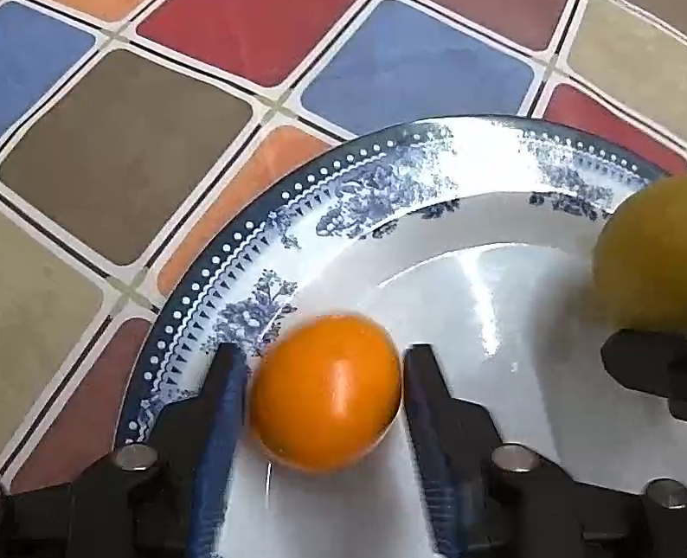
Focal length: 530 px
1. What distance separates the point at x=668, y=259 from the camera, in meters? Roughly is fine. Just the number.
0.11
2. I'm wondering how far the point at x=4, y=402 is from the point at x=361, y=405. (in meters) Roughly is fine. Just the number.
0.10
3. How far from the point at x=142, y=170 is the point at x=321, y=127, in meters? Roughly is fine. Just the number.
0.06
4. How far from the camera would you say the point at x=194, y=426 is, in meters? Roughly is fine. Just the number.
0.09
